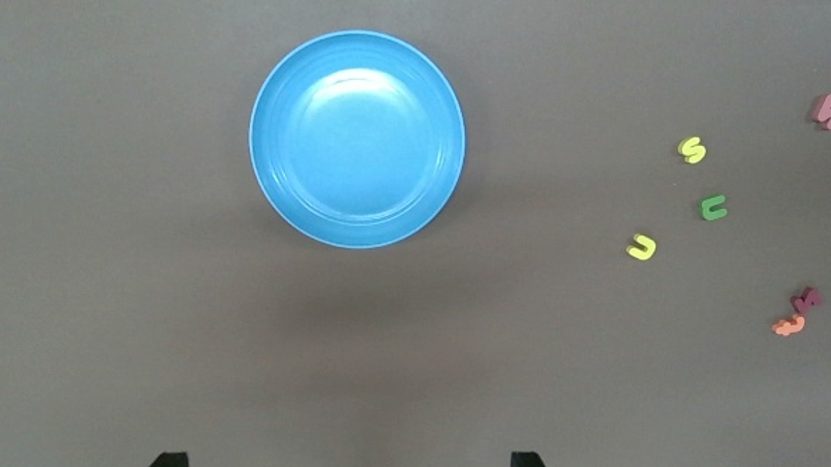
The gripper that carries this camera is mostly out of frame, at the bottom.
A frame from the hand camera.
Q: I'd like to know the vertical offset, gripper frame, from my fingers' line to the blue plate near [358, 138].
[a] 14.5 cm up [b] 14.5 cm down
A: [a] 14.5 cm up
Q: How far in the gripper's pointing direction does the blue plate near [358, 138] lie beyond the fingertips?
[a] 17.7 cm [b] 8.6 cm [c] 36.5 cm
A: [c] 36.5 cm
